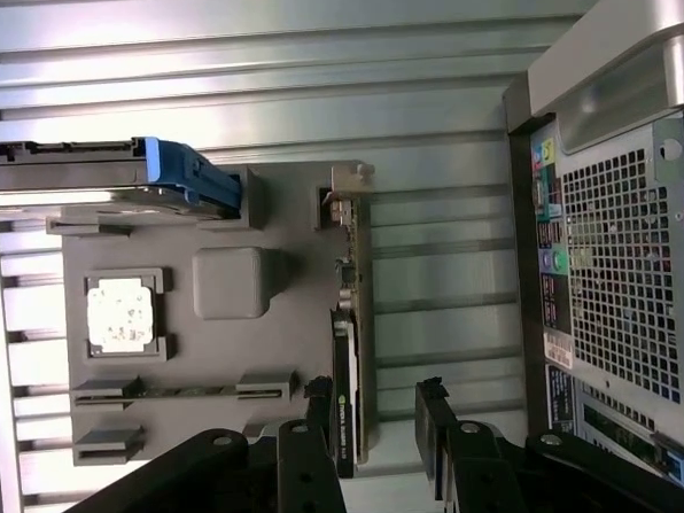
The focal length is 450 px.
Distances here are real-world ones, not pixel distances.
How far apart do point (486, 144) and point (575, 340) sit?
0.148 meters

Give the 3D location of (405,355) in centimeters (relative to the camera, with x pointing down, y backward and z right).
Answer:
(7.2, -32.9, 4.7)

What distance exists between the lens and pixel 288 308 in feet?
1.057

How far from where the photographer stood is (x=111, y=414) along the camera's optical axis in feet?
1.052

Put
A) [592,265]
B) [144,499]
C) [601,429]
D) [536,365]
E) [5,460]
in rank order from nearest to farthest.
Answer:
[144,499] → [592,265] → [601,429] → [536,365] → [5,460]

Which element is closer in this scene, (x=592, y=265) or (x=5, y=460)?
(x=592, y=265)

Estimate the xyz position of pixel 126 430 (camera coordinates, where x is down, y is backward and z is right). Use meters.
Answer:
(0.122, -0.317, -0.151)

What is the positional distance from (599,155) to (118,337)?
1.028 feet

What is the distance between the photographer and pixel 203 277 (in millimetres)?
180

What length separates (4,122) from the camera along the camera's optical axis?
331 mm

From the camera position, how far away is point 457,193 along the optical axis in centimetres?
32.6

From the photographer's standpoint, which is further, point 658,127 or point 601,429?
point 601,429

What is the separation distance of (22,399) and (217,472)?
32.4 centimetres

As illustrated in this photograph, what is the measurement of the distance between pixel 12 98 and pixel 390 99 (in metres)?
0.276

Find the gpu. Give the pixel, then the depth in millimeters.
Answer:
[343,360], 246 millimeters

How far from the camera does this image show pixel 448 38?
1.063 ft

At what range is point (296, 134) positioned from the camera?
0.327 meters

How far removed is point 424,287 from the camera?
328 mm
